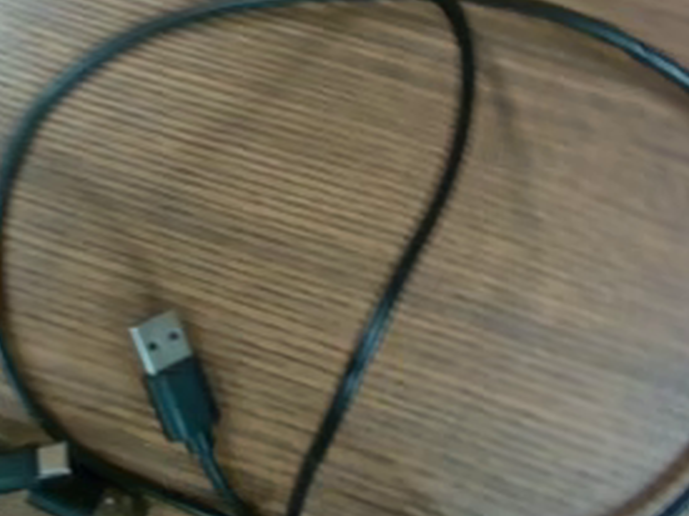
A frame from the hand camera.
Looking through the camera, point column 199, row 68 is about 189 mm away.
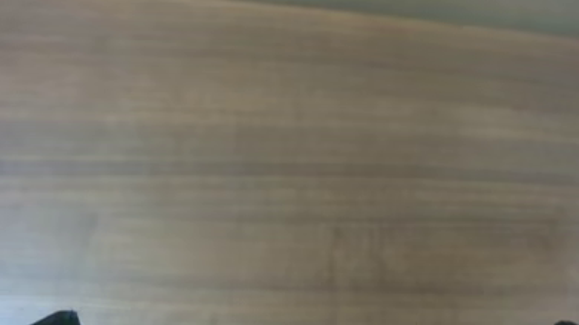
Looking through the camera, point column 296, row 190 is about 370 mm away.
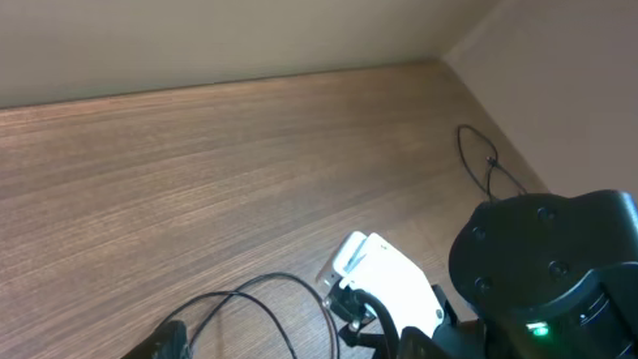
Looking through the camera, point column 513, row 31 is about 961 mm away.
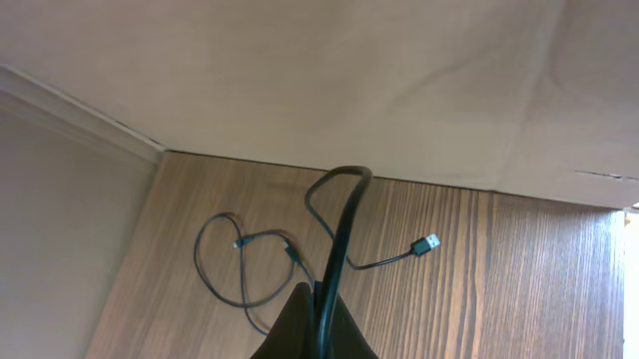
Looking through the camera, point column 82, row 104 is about 548 mm away.
